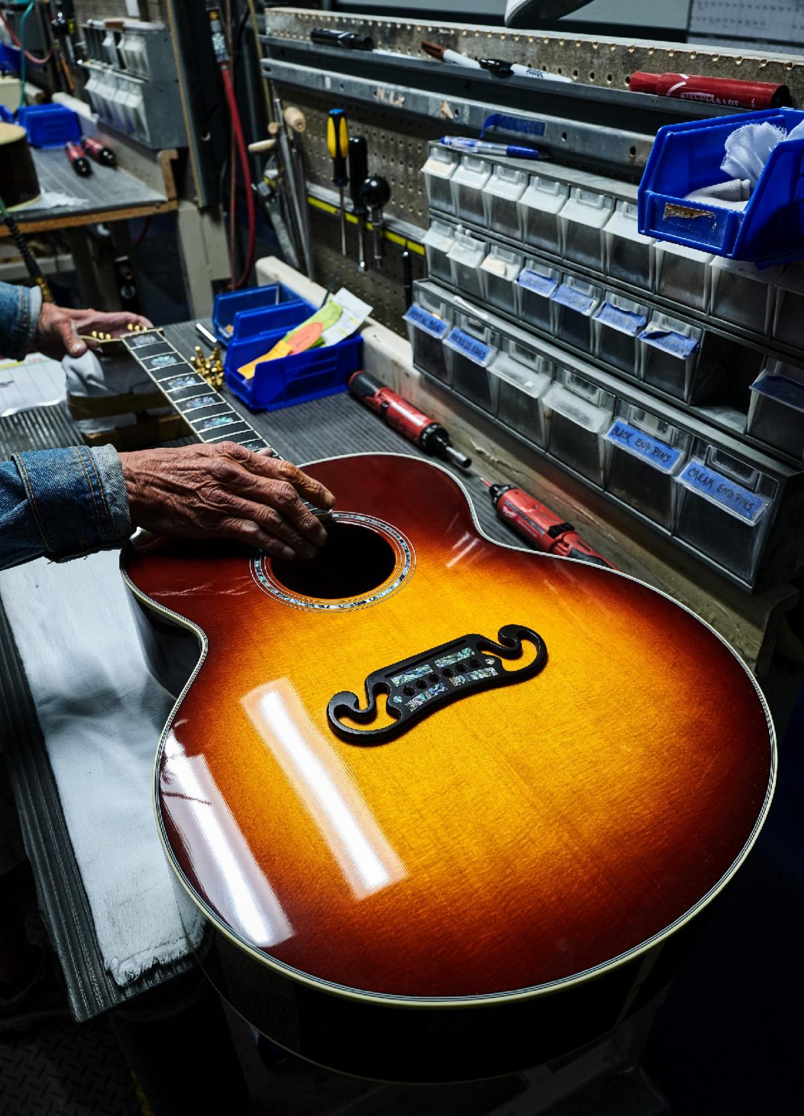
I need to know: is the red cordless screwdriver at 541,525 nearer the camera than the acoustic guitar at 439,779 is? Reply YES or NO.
NO

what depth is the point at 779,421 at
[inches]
33.8 inches

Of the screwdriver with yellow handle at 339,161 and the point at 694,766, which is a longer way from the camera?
The screwdriver with yellow handle at 339,161

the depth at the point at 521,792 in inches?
30.4 inches

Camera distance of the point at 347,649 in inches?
34.6 inches

